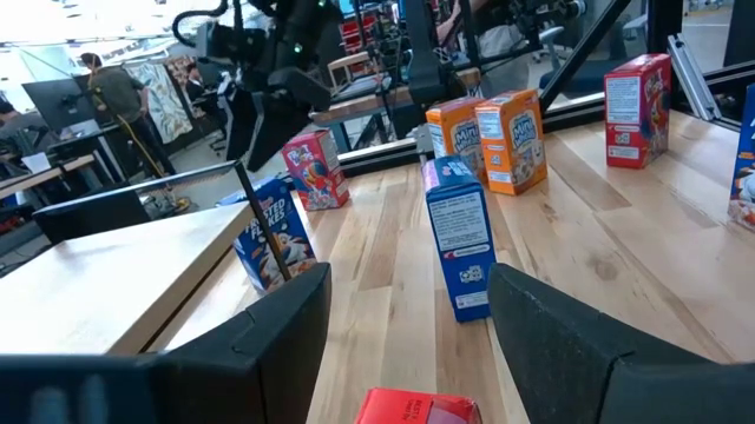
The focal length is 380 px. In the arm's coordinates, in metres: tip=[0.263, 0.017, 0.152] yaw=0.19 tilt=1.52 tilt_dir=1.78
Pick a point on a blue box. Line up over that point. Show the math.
Blue box: pixel (454, 196)
Going straight down, the gripper lands at: (447, 386)
Error right in the image ~ 0.032 m
Error up in the image ~ 0.166 m
Image right, in the arm's axes = (cos(yaw), sin(yaw)) = (cos(0.19), sin(0.19)) = (0.982, 0.189)
Image up, in the arm's axes = (-sin(yaw), cos(yaw)) = (-0.189, 0.982)
Move = error right * image right + error up * image up = 0.032 * (0.982, 0.189) + 0.166 * (-0.189, 0.982) = (0.000, 0.169) m
New position = tip + move = (0.263, 0.017) + (0.000, 0.169) = (0.263, 0.186) m
Length of the move = sqrt(0.000**2 + 0.169**2) = 0.169 m
Lined up already (within 0.02 m)? 0.169 >= 0.02, so no
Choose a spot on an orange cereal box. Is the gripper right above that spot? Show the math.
Orange cereal box: pixel (510, 121)
Going straight down, the gripper lands at: (447, 386)
Error right in the image ~ 0.139 m
Error up in the image ~ 0.386 m
Image right, in the arm's axes = (cos(yaw), sin(yaw)) = (cos(0.19), sin(0.19)) = (0.982, 0.189)
Image up, in the arm's axes = (-sin(yaw), cos(yaw)) = (-0.189, 0.982)
Move = error right * image right + error up * image up = 0.139 * (0.982, 0.189) + 0.386 * (-0.189, 0.982) = (0.064, 0.405) m
New position = tip + move = (0.263, 0.017) + (0.064, 0.405) = (0.327, 0.422) m
Length of the move = sqrt(0.064**2 + 0.405**2) = 0.410 m
Lined up (within 0.02 m)? 0.410 >= 0.02, so no
